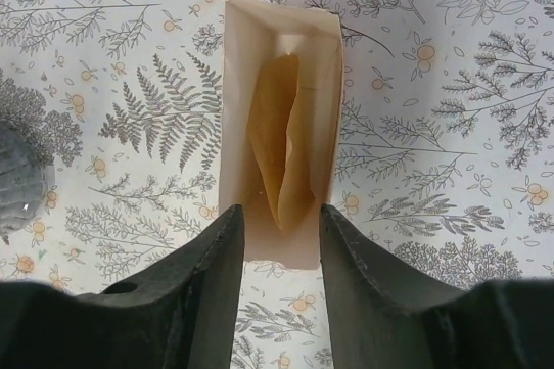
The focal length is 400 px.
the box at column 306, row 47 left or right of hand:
Right.
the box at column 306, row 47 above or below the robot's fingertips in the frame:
Above.
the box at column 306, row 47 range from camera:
12.3 inches.
